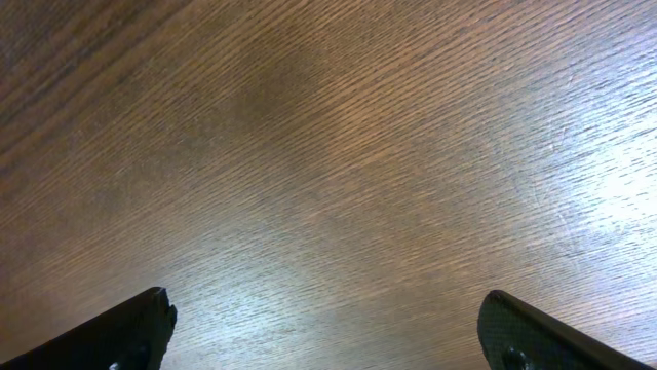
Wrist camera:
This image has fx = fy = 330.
What's the 3D distance the tabletop near column 329, row 154 to point column 165, row 17? Tell me briefly.

It's about 10.5 cm.

What's the 3D distance point column 206, row 160 to point column 323, row 100? Tell me briefly.

It's about 7.7 cm.

What's the 3D distance point column 574, row 180 to point column 621, row 70? Tell me briefly.

It's about 4.9 cm.

What's the 3D distance point column 409, row 235 to point column 606, row 284? Tell me briefly.

It's about 10.3 cm.

